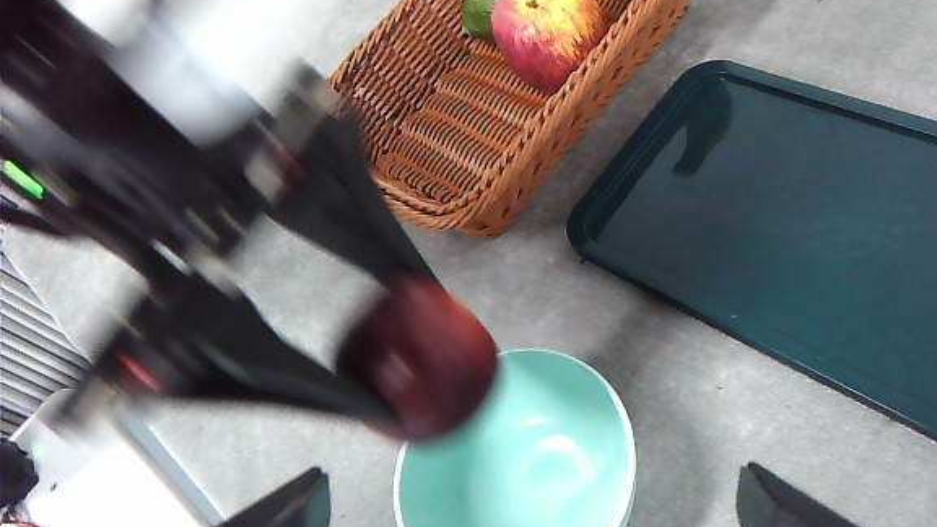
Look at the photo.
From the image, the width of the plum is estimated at 42mm.
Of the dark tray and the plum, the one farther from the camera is the dark tray.
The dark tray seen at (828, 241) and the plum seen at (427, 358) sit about 259mm from each other.
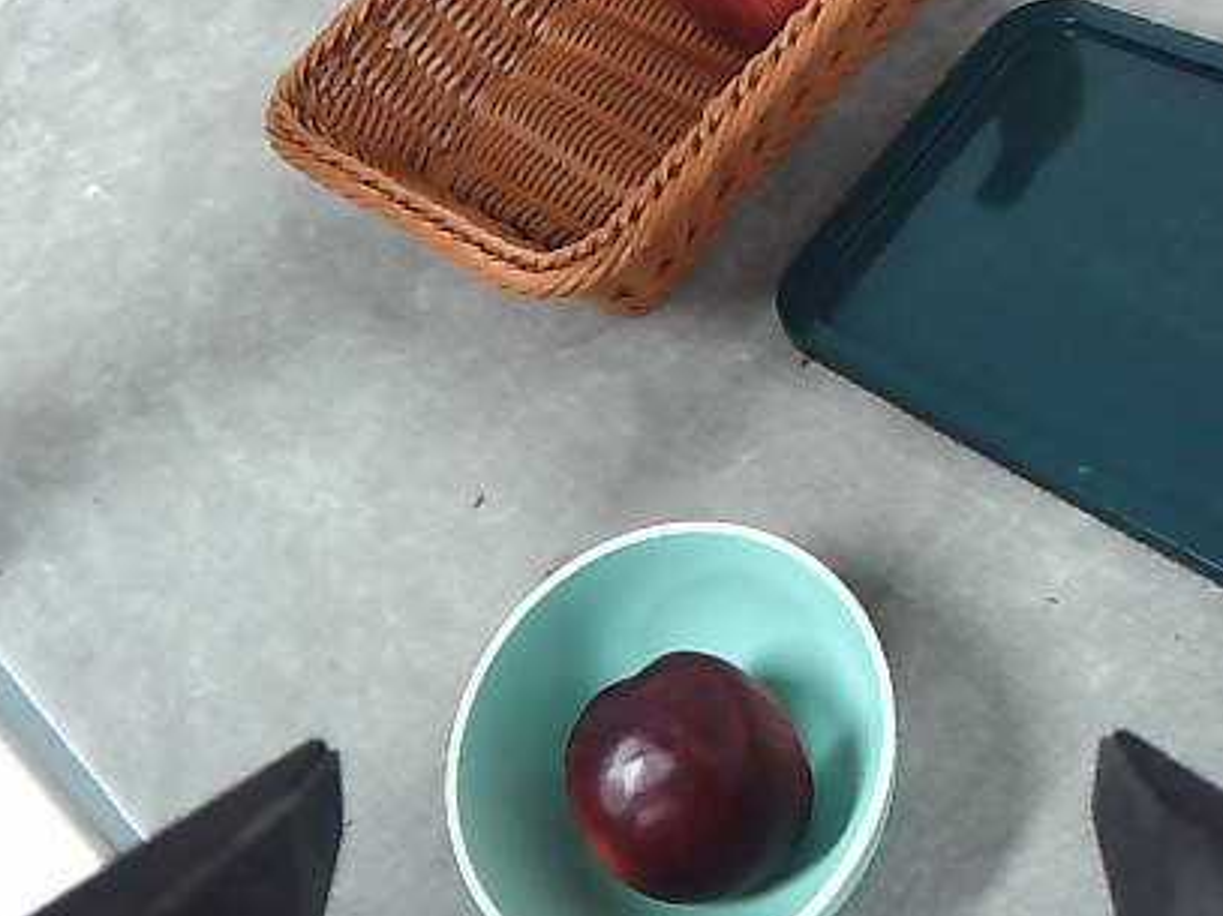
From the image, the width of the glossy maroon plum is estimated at 60mm.
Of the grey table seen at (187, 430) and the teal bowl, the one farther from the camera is the grey table.
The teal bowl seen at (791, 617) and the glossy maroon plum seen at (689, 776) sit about 68mm from each other.
